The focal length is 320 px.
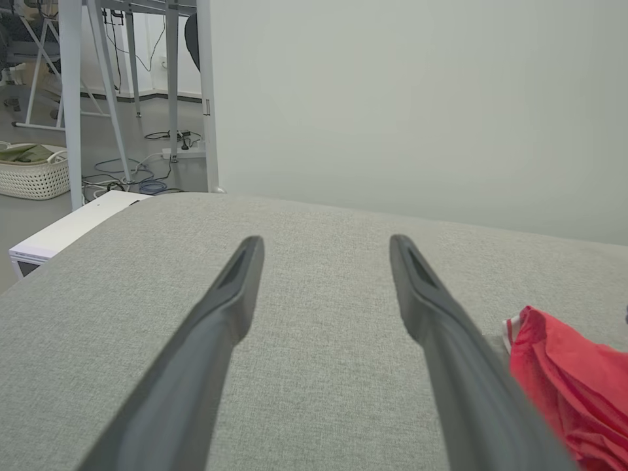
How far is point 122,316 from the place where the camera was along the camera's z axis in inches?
11.18

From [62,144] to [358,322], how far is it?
2145mm

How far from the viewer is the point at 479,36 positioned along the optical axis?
21.99 inches

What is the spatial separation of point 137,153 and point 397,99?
1.573 meters

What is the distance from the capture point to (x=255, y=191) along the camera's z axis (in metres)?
0.806

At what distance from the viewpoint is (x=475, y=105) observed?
61.6 cm

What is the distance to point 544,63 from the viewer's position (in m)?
0.559

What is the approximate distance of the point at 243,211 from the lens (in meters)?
0.473

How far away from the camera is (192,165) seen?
5.285 feet

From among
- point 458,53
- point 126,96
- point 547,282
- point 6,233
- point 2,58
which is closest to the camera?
point 547,282

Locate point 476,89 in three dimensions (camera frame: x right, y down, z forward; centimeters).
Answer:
(31.5, -28.4, 60.2)

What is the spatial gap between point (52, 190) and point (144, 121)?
1.247 m

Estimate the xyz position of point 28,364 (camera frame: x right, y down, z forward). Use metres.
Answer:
(-0.221, 0.100, 0.240)

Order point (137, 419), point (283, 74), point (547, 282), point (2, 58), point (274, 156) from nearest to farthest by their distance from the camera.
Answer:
point (137, 419), point (547, 282), point (283, 74), point (274, 156), point (2, 58)

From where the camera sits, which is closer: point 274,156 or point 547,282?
point 547,282

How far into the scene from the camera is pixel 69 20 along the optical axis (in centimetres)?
82.6

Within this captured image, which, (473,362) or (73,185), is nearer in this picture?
(473,362)

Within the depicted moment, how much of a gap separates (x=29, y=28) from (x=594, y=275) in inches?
105.67

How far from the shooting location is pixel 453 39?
568 millimetres

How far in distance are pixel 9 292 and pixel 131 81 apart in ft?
8.874

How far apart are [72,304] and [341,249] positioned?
28.4cm

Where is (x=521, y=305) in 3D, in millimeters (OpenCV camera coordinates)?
(215, 73, 330)

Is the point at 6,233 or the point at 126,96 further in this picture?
the point at 126,96
